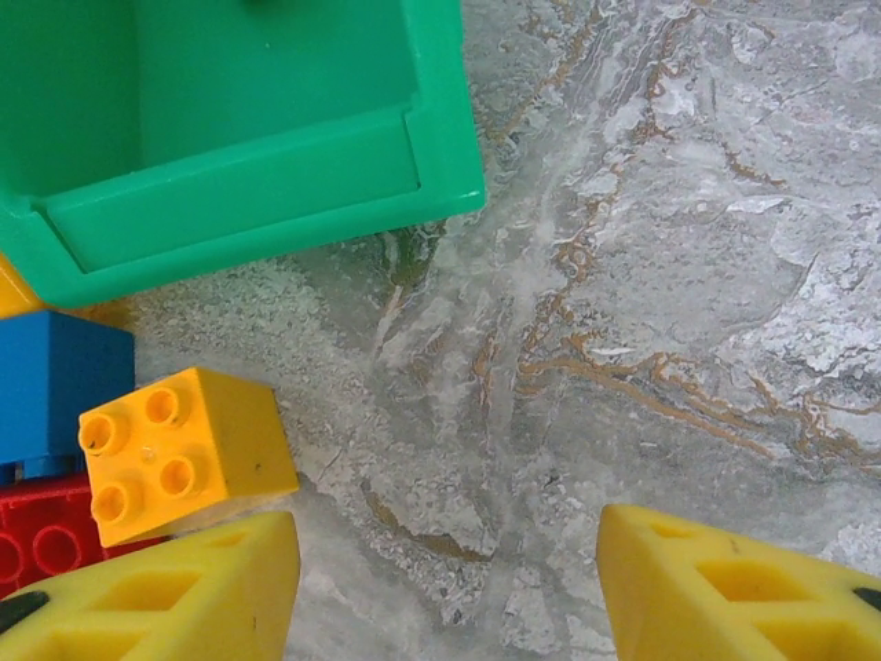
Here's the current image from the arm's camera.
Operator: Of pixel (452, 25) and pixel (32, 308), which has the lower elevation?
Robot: The one that's lower is pixel (32, 308).
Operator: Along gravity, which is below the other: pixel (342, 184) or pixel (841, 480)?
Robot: Of pixel (342, 184) and pixel (841, 480), pixel (841, 480) is lower.
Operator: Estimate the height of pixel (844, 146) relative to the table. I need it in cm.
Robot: Measured up from the table, pixel (844, 146) is at 0.0 centimetres.
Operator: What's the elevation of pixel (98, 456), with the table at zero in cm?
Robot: Measured up from the table, pixel (98, 456) is at 3.9 centimetres.
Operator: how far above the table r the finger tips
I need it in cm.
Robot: The fingertips are 5.2 centimetres off the table.
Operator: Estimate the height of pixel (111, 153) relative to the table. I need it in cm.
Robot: Measured up from the table, pixel (111, 153) is at 2.0 centimetres.
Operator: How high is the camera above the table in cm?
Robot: The lens's height over the table is 15.0 centimetres.
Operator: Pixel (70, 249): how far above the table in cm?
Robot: Pixel (70, 249) is 4.2 centimetres above the table.
